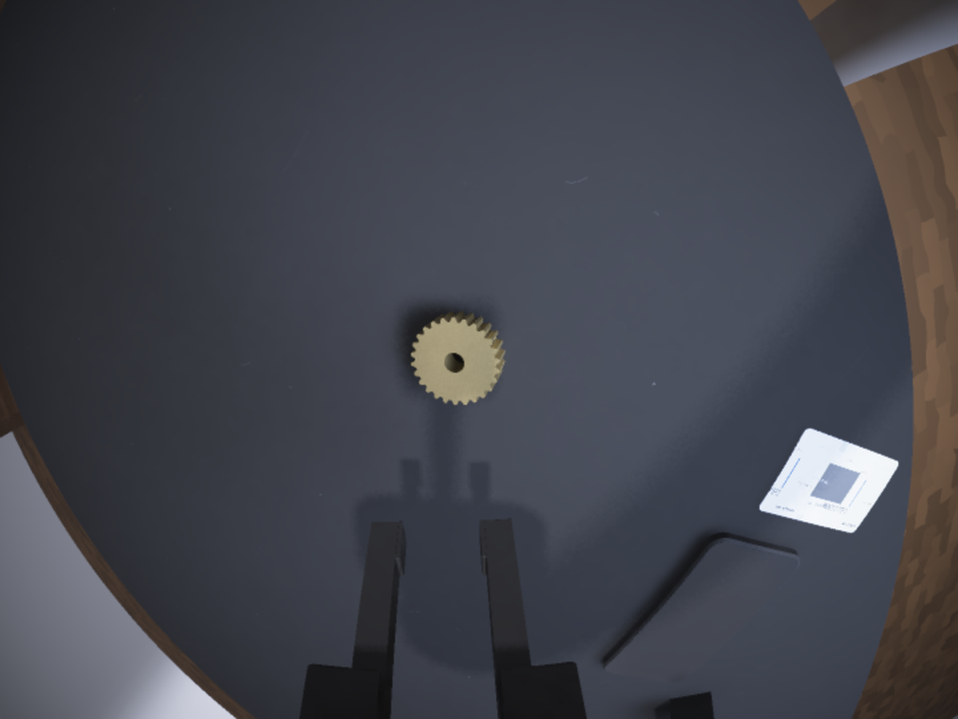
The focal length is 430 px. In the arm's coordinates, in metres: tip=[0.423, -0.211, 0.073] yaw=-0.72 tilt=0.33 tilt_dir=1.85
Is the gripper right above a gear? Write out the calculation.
Gear: at (451, 370)
Spot straight below the gripper: (491, 420)
Error right in the picture ≈ -0.016 m
Error up in the picture ≈ 0.029 m
Picture right, in the arm's axes = (cos(yaw), sin(yaw)) = (cos(-0.72), sin(-0.72)) = (0.752, -0.659)
Picture up, in the arm's axes = (-sin(yaw), cos(yaw)) = (0.659, 0.752)
Move = error right · picture right + error up · picture up = -0.016 · (0.752, -0.659) + 0.029 · (0.659, 0.752) = (0.007, 0.032) m
New position = tip + move = (0.423, -0.211) + (0.007, 0.032) = (0.430, -0.179) m
Length of the move = √(0.007² + 0.032²) = 0.033 m
Lined up (within 0.02 m)? 0.033 ≥ 0.02, so no
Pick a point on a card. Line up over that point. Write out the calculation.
Card: at (828, 482)
Spot straight below the gripper: (491, 420)
Error right in the picture ≈ 0.194 m
Error up in the picture ≈ -0.027 m
Picture right, in the arm's axes = (cos(yaw), sin(yaw)) = (cos(-0.72), sin(-0.72)) = (0.752, -0.659)
Picture up, in the arm's axes = (-sin(yaw), cos(yaw)) = (0.659, 0.752)
Move = error right · picture right + error up · picture up = 0.194 · (0.752, -0.659) + (-0.027) · (0.659, 0.752) = (0.128, -0.148) m
New position = tip + move = (0.423, -0.211) + (0.128, -0.148) = (0.551, -0.359) m
Length of the move = √(0.128² + (-0.148)²) = 0.196 m
Lined up already (within 0.02 m)? 0.196 ≥ 0.02, so no
